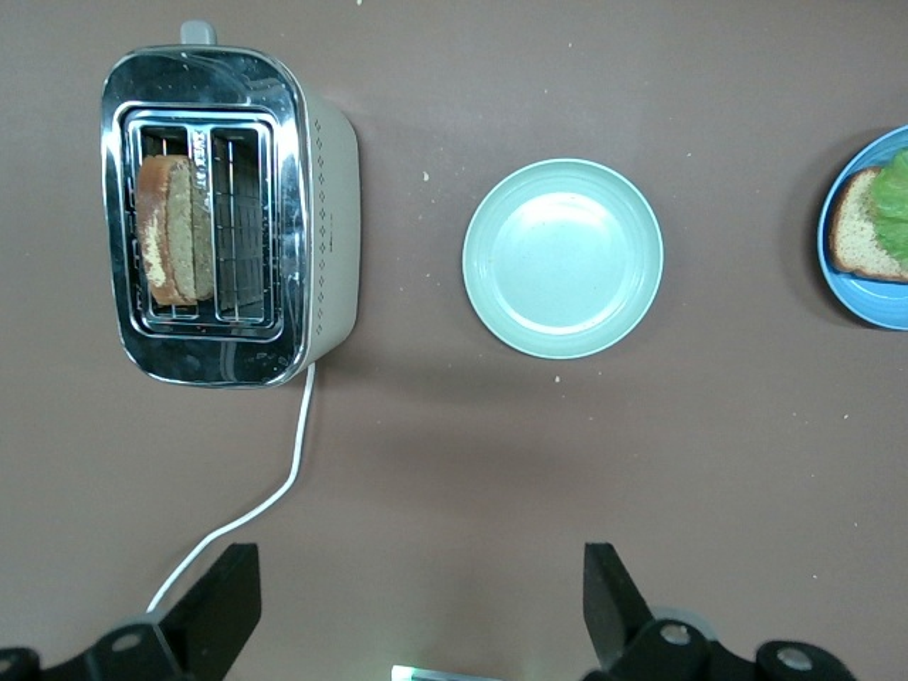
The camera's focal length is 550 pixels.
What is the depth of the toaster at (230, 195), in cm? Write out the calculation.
Physical size ≈ 24.4 cm
Edges: (230, 47), (230, 386)
Size in the image = 386 − 47 = 339 px
Distance from the camera = focal length × physical size ÷ size in the image = 550 × 24.4 ÷ 339 = 39.6 cm
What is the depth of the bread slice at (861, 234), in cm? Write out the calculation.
Physical size ≈ 10.0 cm
Edges: (847, 180), (873, 278)
Size in the image = √((873 − 847)² + (278 − 180)²) = 101 px
Distance from the camera = focal length × physical size ÷ size in the image = 550 × 10.0 ÷ 101 = 54.5 cm
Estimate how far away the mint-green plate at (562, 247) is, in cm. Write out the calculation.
Physical size ≈ 19.8 cm
Edges: (563, 159), (563, 358)
Size in the image = 358 − 159 = 199 px
Distance from the camera = focal length × physical size ÷ size in the image = 550 × 19.8 ÷ 199 = 54.7 cm
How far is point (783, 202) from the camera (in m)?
0.55
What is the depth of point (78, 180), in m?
0.58
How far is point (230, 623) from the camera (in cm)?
13.1
